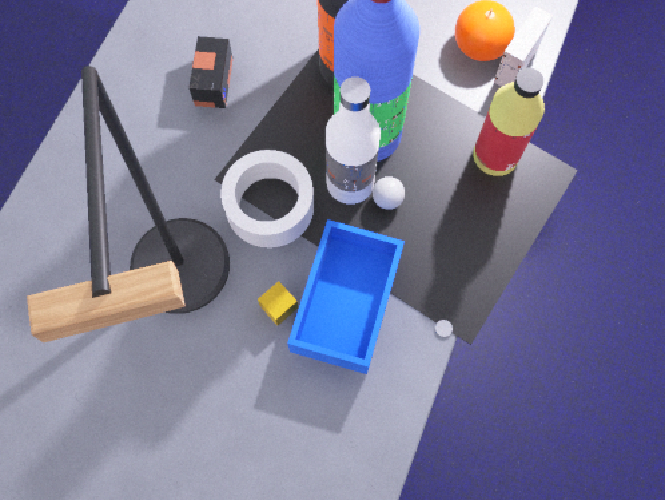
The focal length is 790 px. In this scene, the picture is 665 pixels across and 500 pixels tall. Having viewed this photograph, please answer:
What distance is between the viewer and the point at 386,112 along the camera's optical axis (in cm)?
88.2

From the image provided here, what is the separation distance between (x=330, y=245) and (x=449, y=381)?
2.987 ft

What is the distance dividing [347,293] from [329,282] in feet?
0.085

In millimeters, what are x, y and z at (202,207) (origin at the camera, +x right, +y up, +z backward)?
(-161, 52, -986)

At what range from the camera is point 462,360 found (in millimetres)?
1797

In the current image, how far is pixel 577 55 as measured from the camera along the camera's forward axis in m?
2.048

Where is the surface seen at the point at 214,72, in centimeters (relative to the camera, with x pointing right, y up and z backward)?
(-14.8, 22.2, -99.1)

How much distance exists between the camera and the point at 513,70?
0.993 metres

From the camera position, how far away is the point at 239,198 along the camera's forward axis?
3.216 feet

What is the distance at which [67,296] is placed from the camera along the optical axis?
19.53 inches

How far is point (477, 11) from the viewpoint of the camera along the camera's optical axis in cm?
99.4

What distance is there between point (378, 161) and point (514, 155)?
0.173 m

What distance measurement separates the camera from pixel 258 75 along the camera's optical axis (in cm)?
104.5

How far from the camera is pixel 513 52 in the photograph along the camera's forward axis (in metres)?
0.969

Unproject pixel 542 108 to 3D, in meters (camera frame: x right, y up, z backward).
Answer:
(0.236, 0.158, -0.873)

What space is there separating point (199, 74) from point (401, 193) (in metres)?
0.294
